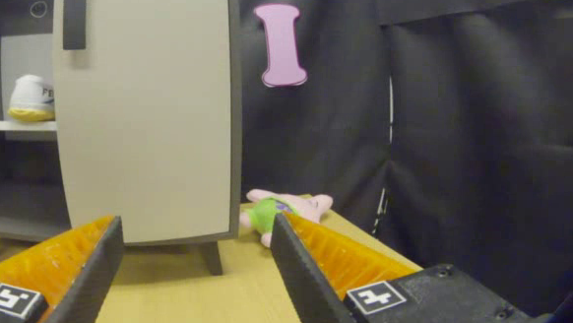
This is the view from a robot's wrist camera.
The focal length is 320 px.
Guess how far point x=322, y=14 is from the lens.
about 100.7 cm

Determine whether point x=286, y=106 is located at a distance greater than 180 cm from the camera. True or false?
false

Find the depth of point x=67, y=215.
about 45.6 cm

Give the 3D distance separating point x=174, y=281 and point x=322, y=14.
about 101.7 cm

